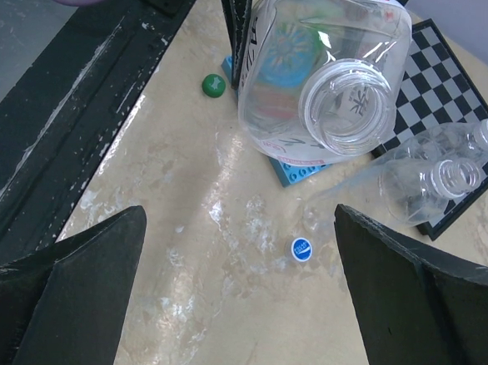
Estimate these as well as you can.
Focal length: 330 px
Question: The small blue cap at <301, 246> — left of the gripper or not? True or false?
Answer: false

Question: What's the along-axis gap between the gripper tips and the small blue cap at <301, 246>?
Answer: 0.105 meters

